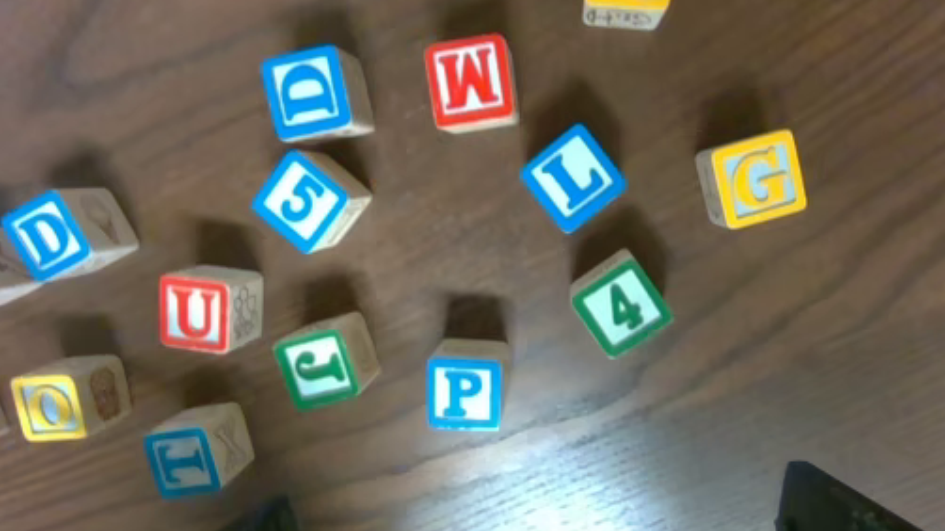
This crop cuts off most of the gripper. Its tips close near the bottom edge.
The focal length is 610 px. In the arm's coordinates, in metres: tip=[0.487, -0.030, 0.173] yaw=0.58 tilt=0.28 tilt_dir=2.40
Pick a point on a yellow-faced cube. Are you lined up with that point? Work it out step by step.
Yellow-faced cube: at (72, 394)
Going straight down, the gripper lands at: (553, 321)
Gap right in the picture ≈ -0.208 m
Gap up in the picture ≈ -0.031 m
Picture right, in the arm's axes = (cos(yaw), sin(yaw)) = (cos(0.58), sin(0.58)) = (0.836, 0.548)
Picture up, in the arm's axes = (-sin(yaw), cos(yaw)) = (-0.548, 0.836)
Move = gap right · picture right + gap up · picture up = -0.208 · (0.836, 0.548) + (-0.031) · (-0.548, 0.836) = (-0.157, -0.140) m
Target = tip + move = (0.487, -0.030) + (-0.157, -0.140) = (0.330, -0.170) m
Distance to move = √((-0.157)² + (-0.140)²) = 0.210 m
Lined up (within 0.02 m)? 0.210 ≥ 0.02, so no
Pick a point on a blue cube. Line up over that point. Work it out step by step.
Blue cube: at (571, 176)
Going straight down, the gripper lands at: (553, 321)
Gap right in the picture ≈ 0.007 m
Gap up in the picture ≈ 0.061 m
Picture right, in the arm's axes = (cos(yaw), sin(yaw)) = (cos(0.58), sin(0.58)) = (0.836, 0.548)
Picture up, in the arm's axes = (-sin(yaw), cos(yaw)) = (-0.548, 0.836)
Move = gap right · picture right + gap up · picture up = 0.007 · (0.836, 0.548) + 0.061 · (-0.548, 0.836) = (-0.028, 0.055) m
Target = tip + move = (0.487, -0.030) + (-0.028, 0.055) = (0.459, 0.025) m
Distance to move = √((-0.028)² + 0.055²) = 0.062 m
Lined up to begin with (within 0.02 m)? 0.062 ≥ 0.02, so no
